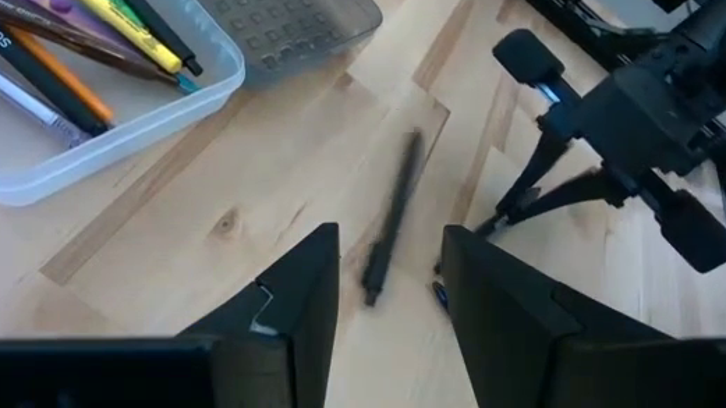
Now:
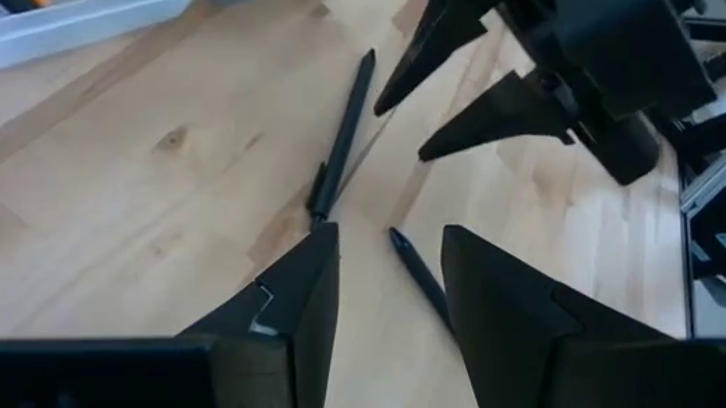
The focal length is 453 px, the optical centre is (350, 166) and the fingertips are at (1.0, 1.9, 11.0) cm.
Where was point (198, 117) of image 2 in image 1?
[246, 199]
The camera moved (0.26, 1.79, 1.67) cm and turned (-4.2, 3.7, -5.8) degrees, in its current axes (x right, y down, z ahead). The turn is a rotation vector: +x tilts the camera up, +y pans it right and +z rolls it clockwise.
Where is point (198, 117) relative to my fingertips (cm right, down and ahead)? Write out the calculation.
Match in image 1: (246, 199)
Lens distortion: small
Without the rotation = (246, 199) rotated by (4.2, -3.7, 5.8) degrees = (214, 154)
Parallax in y = 154 - 117 = 37 px
Pixels from centre = 154 - 166 = -12 px
Depth = (focal length * move down - pixels from centre * move ahead) / parallax = (453 * 1.79 - (-12) * 1.67) / 37 = (810.87 - (-20.04)) / 37 = 830.91 / 37 = 22.5 cm
Right of the camera = (x - centre x) * depth / focal length = (198 - 350) * 22.5 / 453 = -7.5 cm
Down from the camera = (y - centre y) * depth / focal length = (117 - 166) * 22.5 / 453 = -2.4 cm
Offset = (right, down, depth) - fingertips = (-7.5, -2.4, 22.5) - (1.0, 1.9, 11.0) = (-8.5, -4.3, 11.5) cm
Between the fingers? no
